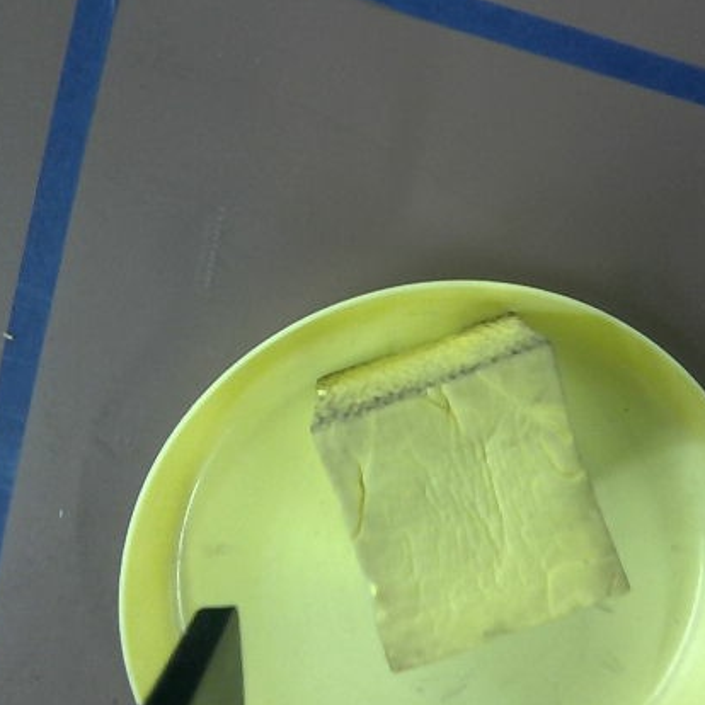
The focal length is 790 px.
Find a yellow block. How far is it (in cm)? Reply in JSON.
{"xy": [467, 492], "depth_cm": 17.7}
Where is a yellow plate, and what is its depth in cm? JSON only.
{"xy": [687, 601], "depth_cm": 24.9}
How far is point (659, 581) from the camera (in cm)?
25.0
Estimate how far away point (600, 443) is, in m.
0.240
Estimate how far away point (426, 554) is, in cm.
17.8
